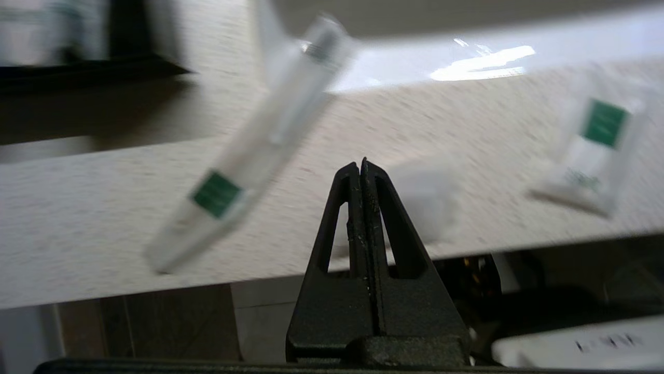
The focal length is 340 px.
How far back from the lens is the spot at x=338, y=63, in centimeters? The depth is 22.4 centimeters.
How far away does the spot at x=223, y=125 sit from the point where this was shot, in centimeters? Approximately 24.3 centimeters.
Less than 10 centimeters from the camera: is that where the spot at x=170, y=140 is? Nope.
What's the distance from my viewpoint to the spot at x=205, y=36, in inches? I'd say 9.3 inches.
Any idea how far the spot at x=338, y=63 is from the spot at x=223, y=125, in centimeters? It's about 9.3 centimeters.
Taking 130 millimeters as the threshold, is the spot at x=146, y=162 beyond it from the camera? Yep.
